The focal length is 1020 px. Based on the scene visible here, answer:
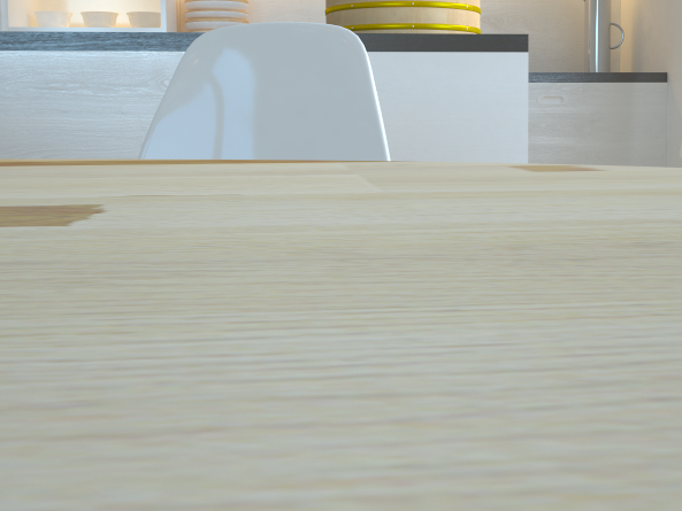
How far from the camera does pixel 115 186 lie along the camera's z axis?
569 millimetres

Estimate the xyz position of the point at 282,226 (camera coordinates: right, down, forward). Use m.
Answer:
(-0.02, -0.01, 0.34)

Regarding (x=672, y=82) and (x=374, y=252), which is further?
(x=672, y=82)

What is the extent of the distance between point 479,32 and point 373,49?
1.13 ft

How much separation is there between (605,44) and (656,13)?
0.28 meters

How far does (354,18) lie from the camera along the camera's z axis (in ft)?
7.58

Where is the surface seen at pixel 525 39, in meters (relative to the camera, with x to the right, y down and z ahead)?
(0.41, -0.48, 2.20)

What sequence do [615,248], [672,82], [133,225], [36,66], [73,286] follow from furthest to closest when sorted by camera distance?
1. [672,82]
2. [36,66]
3. [133,225]
4. [615,248]
5. [73,286]

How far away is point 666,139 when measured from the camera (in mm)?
4081

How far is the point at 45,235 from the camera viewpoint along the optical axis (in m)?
0.33

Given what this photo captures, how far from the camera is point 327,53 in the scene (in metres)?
1.40

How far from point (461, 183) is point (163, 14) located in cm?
355

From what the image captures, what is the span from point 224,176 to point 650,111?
369 centimetres

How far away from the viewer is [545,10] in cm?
456

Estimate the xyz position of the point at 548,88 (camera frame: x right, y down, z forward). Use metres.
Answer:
(0.83, -0.67, 4.02)

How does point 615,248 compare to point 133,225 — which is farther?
point 133,225

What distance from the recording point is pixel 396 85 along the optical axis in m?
2.20

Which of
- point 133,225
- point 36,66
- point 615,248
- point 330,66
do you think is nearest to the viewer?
point 615,248

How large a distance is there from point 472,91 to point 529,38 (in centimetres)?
251

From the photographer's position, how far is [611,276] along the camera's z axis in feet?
0.75

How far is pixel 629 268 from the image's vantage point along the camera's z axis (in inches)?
9.4

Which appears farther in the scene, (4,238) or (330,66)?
(330,66)

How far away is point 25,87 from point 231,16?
219cm
